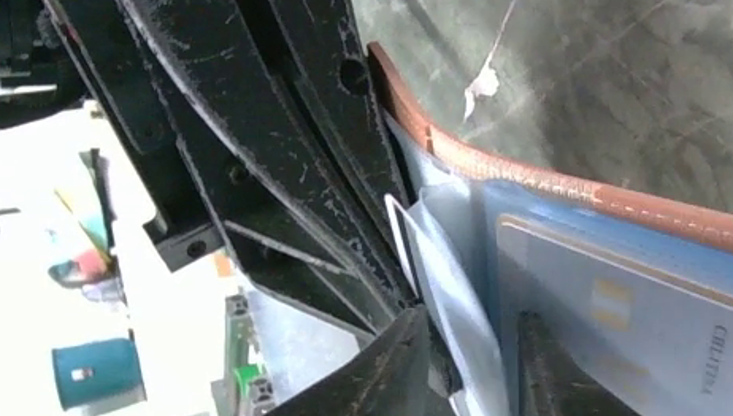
### Is it more than 8cm from the camera to the spot at (637,142)?
Yep.

### I'm trying to figure out if the spot at (134,340) or the spot at (134,40) is closer to the camera. Which?
The spot at (134,40).

### Camera-to-spot at (156,96) range in centimetres?
Approximately 18.3cm.

### Distance between the spot at (134,40) and the spot at (257,169) please
I need it in centimetres.
Approximately 4.0cm.

### The spot at (700,23) is how far from the camera in centimetres?
Approximately 16.4cm.

